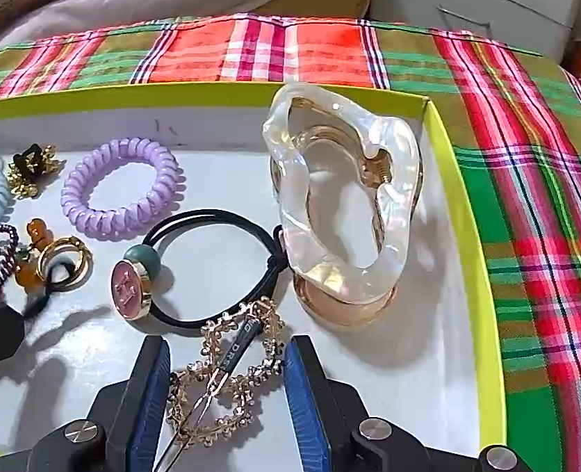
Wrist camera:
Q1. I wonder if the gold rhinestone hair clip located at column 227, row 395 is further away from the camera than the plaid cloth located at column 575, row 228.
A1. No.

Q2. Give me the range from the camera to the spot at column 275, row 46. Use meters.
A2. 0.241 m.

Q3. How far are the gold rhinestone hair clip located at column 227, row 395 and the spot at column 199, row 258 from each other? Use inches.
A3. 2.1 in.

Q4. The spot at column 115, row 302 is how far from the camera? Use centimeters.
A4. 13.4 cm.

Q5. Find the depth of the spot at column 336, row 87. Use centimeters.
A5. 16.7 cm.

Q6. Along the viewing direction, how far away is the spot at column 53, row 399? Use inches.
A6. 4.6 in.

